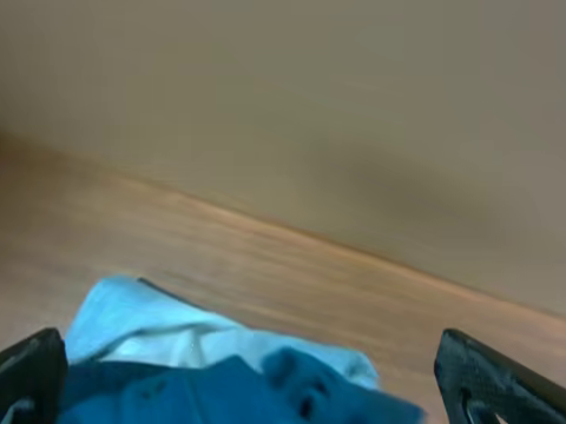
1. Compute the depth of point (548, 77) in camera coordinates. Answer in centimetres.
About 21.9 cm.
2. Compute the depth of point (243, 245) in camera coordinates. Answer in centimetres.
About 39.2 cm.
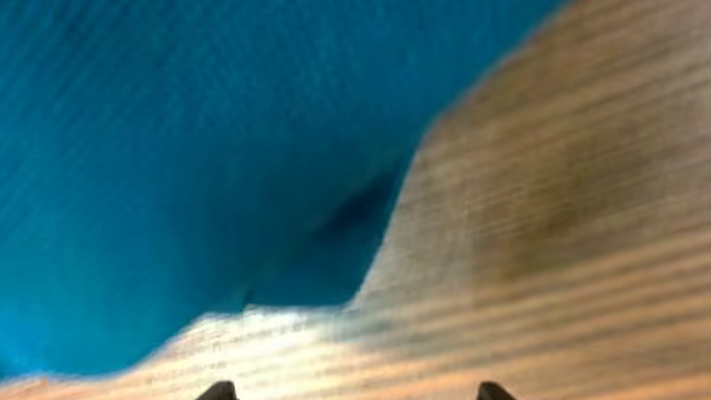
3. Compute the depth of point (10, 327) in camera coordinates. Answer in centimetres.
About 11.3 cm.
4. Compute the depth of point (452, 281) in camera coordinates. Answer in centimetres.
About 10.1 cm.
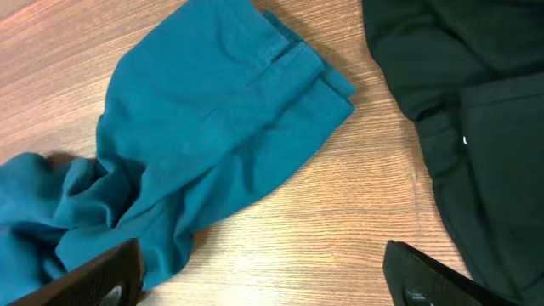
5. Compute the depth of point (132, 28) in camera coordinates. Answer in centimetres.
About 32.8 cm.
6. Compute the depth of point (395, 225) in camera coordinates. Answer in centimetres.
About 23.9 cm.
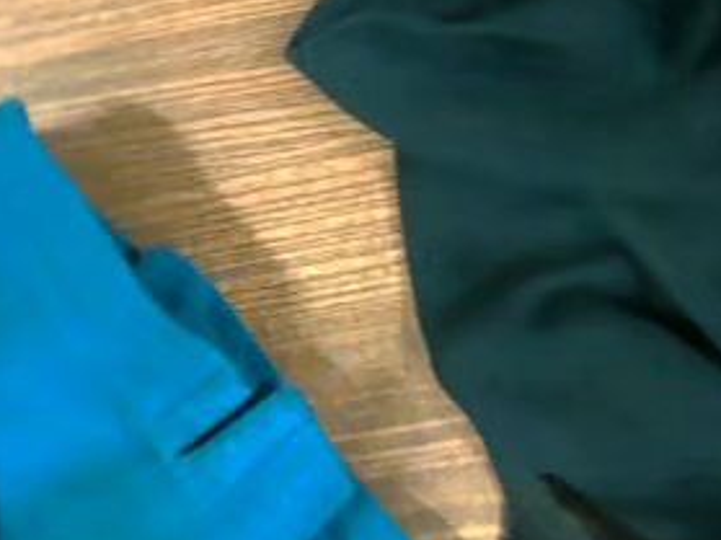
7. Compute the depth of point (215, 86) in camera coordinates. Answer in centimetres.
About 22.9 cm.
8. Compute the depth of point (11, 360) in camera coordinates. Answer in centimetres.
About 19.3 cm.
